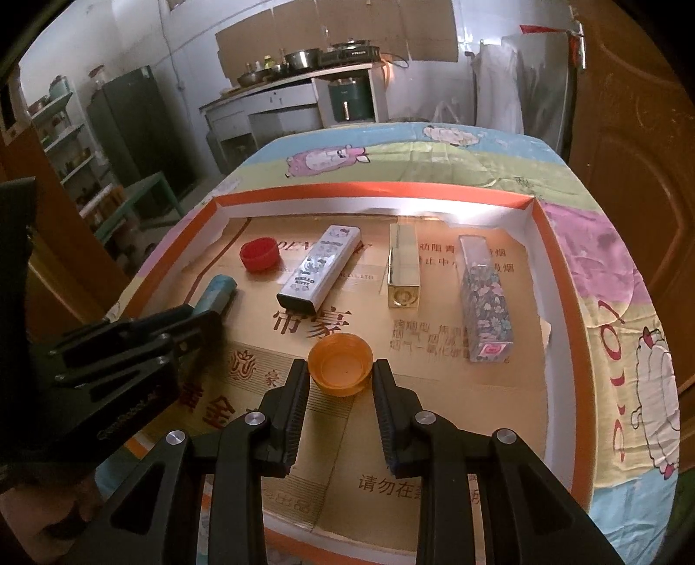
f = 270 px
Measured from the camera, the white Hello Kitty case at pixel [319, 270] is 6.5 in away.
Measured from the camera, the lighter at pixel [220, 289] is 6.7 in away.
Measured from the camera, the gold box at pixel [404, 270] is 5.7 in away.
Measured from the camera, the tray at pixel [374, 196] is 7.9 in away.
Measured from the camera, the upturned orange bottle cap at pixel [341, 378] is 4.7 in away.
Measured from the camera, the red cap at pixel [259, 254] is 7.6 in away.
